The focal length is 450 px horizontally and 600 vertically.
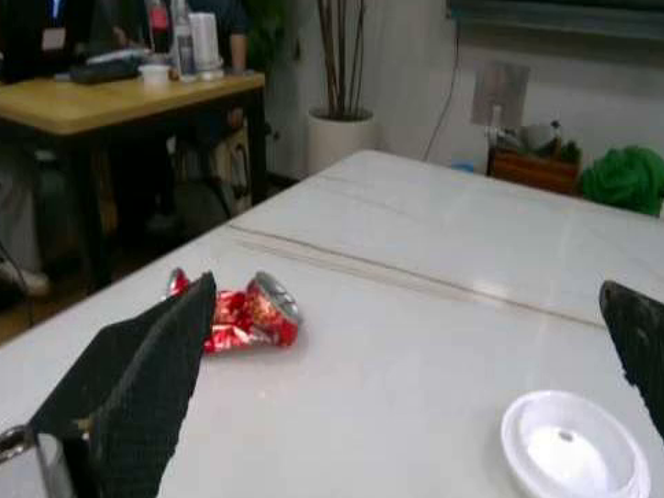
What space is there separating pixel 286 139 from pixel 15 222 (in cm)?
156.9

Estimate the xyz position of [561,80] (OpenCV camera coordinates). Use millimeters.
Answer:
(1075, -590, 2051)

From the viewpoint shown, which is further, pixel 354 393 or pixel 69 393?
pixel 354 393

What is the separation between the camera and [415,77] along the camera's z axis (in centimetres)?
241.1

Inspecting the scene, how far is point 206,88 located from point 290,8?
141.7 cm

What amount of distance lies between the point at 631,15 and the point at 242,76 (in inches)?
60.70

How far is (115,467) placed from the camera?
7.7cm

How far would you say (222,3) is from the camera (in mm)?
1976

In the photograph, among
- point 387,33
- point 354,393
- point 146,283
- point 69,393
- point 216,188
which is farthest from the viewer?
point 387,33

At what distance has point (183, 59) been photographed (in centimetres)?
149.6

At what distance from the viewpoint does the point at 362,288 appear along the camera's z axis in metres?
0.489

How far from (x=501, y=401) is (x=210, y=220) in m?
1.811

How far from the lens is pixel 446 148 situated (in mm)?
2399

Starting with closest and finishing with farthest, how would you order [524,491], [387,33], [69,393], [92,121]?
[69,393] → [524,491] → [92,121] → [387,33]

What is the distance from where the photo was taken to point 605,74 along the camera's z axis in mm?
1954

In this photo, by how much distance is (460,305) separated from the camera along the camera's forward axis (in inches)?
18.23

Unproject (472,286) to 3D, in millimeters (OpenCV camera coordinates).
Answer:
(159, 32, 493)

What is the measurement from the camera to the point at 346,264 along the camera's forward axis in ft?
1.737

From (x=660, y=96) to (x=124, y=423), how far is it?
93.02 inches

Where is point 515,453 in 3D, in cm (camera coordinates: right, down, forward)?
(13.0, 10.9, 30.3)

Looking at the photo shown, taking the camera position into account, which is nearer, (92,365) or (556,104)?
(92,365)

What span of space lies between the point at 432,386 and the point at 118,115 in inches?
44.56

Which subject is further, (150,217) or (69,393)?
(150,217)
